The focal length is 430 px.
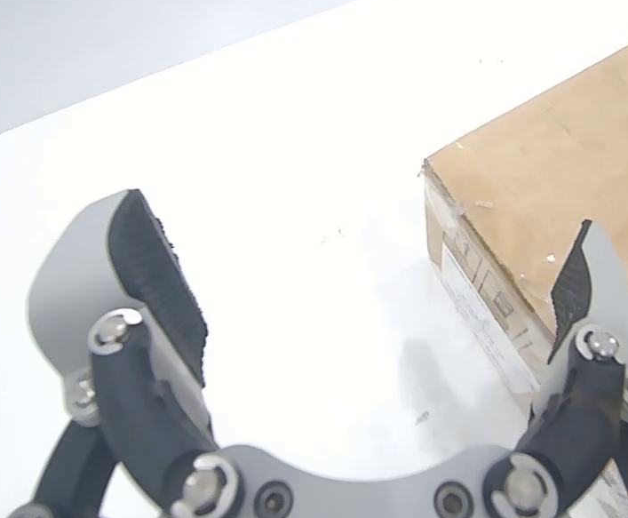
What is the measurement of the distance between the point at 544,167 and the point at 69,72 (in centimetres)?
165.5

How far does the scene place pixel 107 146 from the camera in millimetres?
487

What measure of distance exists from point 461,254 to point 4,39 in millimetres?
1991

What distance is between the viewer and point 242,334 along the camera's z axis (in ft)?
1.263

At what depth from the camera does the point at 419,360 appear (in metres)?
0.342

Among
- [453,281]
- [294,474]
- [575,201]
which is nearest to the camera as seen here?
[294,474]

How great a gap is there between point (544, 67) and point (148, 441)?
46.4cm

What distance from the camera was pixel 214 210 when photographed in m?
0.429

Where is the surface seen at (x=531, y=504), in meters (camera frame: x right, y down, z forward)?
(0.029, 0.034, 0.058)

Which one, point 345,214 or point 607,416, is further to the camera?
point 345,214

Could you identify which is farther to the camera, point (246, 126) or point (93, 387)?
point (246, 126)

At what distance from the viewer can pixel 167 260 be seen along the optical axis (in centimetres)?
11.8

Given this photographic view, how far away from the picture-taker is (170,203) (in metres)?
0.444

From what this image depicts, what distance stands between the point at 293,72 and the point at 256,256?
0.701 feet

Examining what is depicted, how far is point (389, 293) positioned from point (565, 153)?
19.6 cm

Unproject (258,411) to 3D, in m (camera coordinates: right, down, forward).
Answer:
(-0.043, 0.121, 0.362)

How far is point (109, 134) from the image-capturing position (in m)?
0.493

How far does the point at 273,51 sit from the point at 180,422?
0.479m

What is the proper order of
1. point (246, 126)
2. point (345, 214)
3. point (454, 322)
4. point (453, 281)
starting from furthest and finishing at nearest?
point (246, 126), point (345, 214), point (454, 322), point (453, 281)

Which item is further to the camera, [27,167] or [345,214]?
[27,167]

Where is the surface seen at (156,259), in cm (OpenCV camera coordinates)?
(-3.9, 0.0, 11.3)

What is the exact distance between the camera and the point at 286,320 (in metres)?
0.379

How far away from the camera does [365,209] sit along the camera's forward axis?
0.391m
